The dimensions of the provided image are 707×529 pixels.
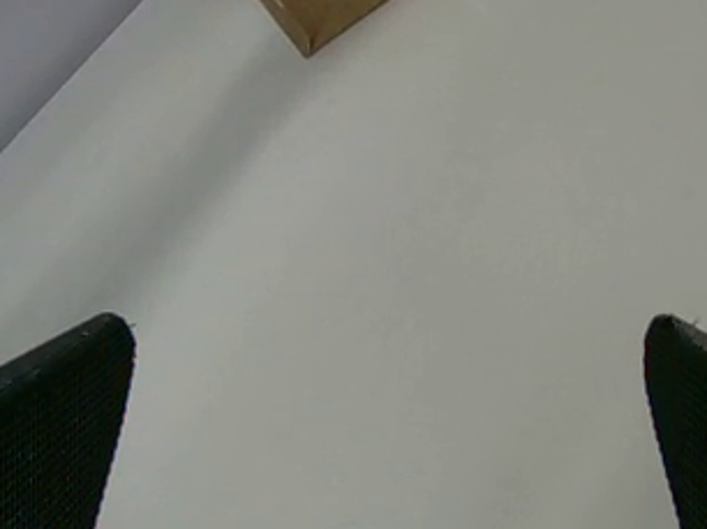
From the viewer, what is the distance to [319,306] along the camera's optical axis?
556 mm

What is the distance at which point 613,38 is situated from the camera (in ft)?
1.872

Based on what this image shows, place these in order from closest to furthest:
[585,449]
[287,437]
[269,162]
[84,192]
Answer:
[585,449] → [287,437] → [269,162] → [84,192]

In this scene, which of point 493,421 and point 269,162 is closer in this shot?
point 493,421

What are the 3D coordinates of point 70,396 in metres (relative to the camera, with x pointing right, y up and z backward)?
(-0.039, -0.018, -0.126)

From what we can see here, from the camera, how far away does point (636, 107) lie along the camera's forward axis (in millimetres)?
532

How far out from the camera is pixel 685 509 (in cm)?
12.7

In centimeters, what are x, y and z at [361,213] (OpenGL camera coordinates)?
(0.6, 3.3, -58.3)

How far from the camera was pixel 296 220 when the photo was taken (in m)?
0.608

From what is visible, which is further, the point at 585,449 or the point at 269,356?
the point at 269,356

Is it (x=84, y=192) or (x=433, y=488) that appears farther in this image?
(x=84, y=192)

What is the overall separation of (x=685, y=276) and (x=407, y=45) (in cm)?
29.5

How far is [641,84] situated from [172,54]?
430 millimetres

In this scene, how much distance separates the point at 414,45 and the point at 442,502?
13.71 inches

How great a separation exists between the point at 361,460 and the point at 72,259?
0.320 m

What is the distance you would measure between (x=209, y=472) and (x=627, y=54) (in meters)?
0.359

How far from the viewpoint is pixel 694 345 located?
0.124 metres

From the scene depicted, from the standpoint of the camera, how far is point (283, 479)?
19.61 inches

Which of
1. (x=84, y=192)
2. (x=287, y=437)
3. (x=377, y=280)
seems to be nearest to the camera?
(x=287, y=437)

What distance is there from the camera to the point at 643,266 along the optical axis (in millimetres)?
469

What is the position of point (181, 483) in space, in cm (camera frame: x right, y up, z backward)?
(-9.8, -12.6, -52.8)

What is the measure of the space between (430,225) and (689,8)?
0.216 m

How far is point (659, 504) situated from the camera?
399mm
